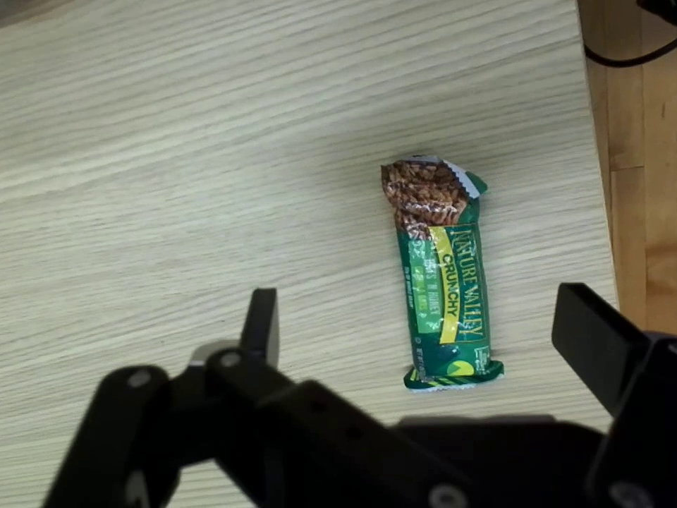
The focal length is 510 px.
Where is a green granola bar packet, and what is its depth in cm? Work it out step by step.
Location: (432, 191)
Edge pixels: (431, 157), (457, 388)
Size in the image = sqrt((457 - 431)^2 + (388 - 157)^2) = 232 px
Physical size ≈ 12.8 cm
Distance = focal length * physical size / size in the image = 510 * 12.8 / 232 = 28.1 cm
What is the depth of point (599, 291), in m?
0.28
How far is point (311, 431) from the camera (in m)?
0.08
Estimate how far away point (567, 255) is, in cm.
28.1
